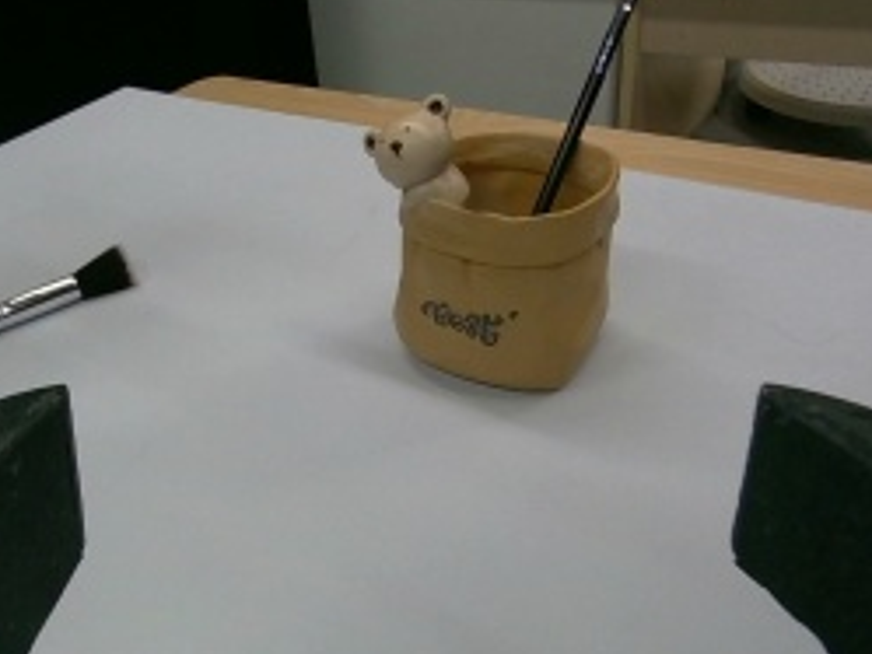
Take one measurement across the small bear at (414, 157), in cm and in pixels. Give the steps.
Real size ~ 2.9 cm
Edge pixels: (405, 115), (424, 200)
Size in pixels = sqrt((424 - 405)**2 + (200 - 115)**2) = 87 px
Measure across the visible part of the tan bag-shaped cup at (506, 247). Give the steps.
Real size ~ 9.8 cm
Edge pixels: (492, 381), (519, 135)
Size in pixels = sqrt((519 - 492)**2 + (381 - 135)**2) = 247 px
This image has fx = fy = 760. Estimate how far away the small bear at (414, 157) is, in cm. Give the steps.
Distance from the camera = focal length * real size / size in pixels = 760 * 2.9 / 87 = 25.3 cm
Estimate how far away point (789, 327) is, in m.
0.302
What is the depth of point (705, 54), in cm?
135.3
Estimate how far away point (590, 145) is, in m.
0.280
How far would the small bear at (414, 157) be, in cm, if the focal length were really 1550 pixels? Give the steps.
Distance from the camera = focal length * real size / size in pixels = 1550 * 2.9 / 87 = 51.7 cm
